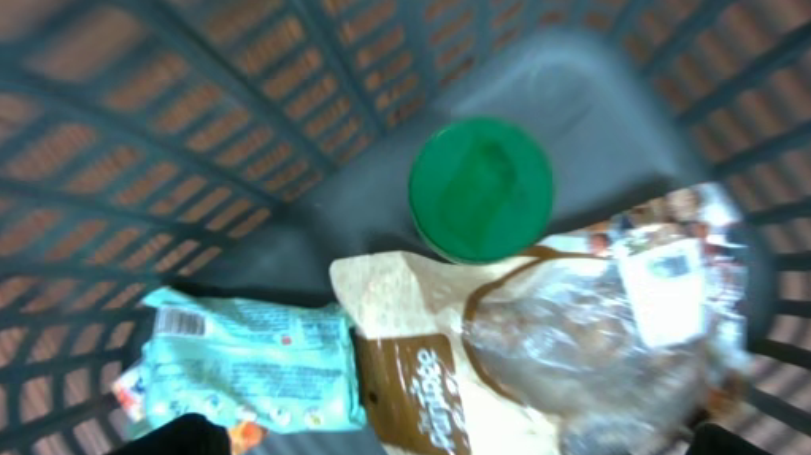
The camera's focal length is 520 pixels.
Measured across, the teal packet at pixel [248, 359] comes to 6.4 cm.
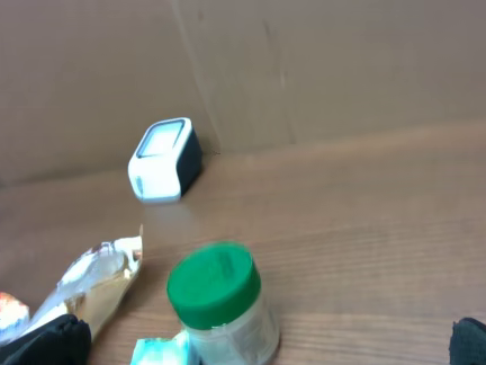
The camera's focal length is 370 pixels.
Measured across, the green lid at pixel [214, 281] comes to 6.0 cm.
